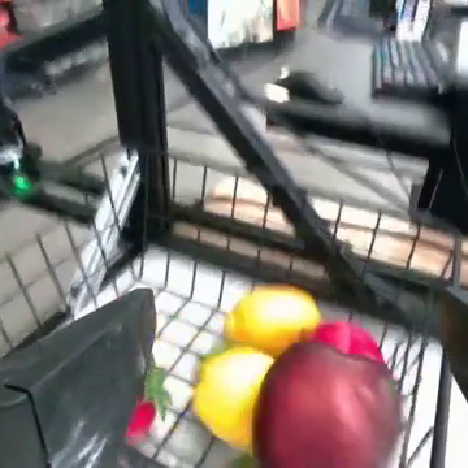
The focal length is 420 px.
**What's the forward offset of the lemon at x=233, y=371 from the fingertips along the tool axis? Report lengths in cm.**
10.1cm

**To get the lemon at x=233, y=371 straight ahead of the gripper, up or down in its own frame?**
down

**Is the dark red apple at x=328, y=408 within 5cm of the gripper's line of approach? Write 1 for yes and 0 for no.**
0

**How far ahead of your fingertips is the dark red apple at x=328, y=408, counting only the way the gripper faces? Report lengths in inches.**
2.6in

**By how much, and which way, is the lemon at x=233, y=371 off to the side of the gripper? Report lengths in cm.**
2.5cm to the left

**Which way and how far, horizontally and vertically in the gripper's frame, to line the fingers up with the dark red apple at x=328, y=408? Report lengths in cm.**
2.3cm to the right, 9.3cm down

